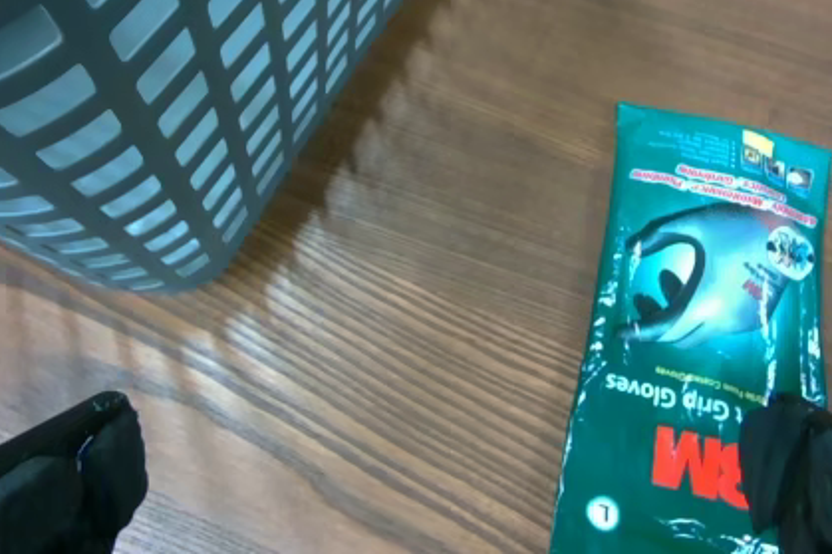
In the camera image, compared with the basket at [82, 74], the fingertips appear lower.
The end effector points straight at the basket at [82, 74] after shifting 9.7 centimetres left and 2.7 centimetres up.
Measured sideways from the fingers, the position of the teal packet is 13.8 centimetres right.
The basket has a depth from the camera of 16.9 centimetres.
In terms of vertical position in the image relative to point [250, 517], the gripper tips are further up.
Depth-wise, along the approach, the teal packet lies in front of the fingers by 21.4 centimetres.
